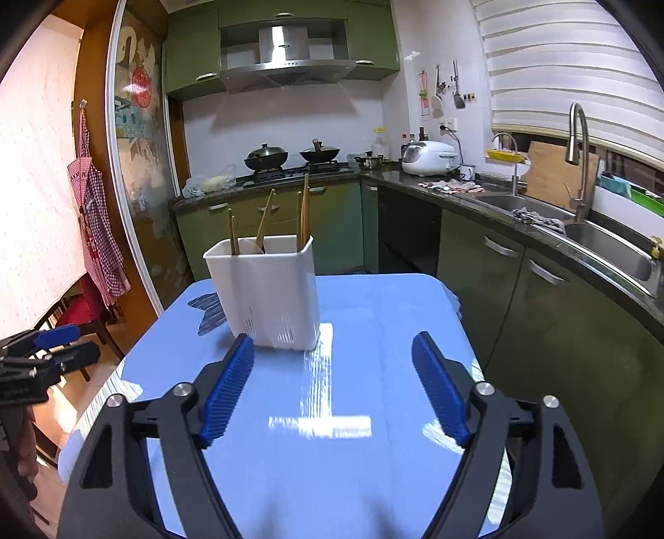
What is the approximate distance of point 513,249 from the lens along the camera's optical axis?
22.53 inches

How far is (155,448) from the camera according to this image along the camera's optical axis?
8.04 inches

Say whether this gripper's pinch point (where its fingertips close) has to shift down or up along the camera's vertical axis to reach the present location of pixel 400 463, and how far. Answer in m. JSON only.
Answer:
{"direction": "down", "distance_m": 0.155}

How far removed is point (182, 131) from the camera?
1601 mm

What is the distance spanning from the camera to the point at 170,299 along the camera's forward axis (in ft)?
4.210

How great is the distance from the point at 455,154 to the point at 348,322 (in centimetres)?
136.7

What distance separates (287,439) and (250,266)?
0.209 meters

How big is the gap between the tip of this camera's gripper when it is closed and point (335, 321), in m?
0.293

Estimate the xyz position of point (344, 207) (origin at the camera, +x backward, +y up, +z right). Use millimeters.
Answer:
(-1712, 457, 101)

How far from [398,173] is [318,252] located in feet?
2.563

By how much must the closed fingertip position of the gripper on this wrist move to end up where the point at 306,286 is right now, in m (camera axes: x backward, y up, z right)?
(-0.182, 0.021, -0.030)

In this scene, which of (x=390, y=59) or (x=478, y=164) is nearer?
(x=478, y=164)

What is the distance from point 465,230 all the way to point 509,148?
834mm

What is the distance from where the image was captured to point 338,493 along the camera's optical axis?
177 millimetres

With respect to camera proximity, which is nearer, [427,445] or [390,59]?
[427,445]

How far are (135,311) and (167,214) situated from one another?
655 mm

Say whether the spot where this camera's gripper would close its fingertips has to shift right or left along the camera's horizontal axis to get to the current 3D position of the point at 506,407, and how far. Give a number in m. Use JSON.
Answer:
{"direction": "right", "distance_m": 0.055}

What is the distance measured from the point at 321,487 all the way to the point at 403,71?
7.307ft

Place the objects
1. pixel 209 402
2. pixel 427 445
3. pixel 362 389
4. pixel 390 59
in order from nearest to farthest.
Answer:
1. pixel 209 402
2. pixel 427 445
3. pixel 362 389
4. pixel 390 59

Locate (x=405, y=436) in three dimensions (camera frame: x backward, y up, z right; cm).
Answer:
(-22.6, -17.6, 8.2)

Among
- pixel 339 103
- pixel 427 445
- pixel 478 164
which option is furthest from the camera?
pixel 339 103

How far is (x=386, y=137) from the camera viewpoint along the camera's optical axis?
1.998 metres

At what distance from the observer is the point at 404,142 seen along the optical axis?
169.0 centimetres

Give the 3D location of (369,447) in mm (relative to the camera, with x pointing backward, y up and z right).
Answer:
(-221, -182, 42)

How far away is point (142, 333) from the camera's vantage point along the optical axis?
1.193 meters

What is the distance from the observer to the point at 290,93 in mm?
1713

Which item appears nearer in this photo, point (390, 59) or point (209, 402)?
point (209, 402)
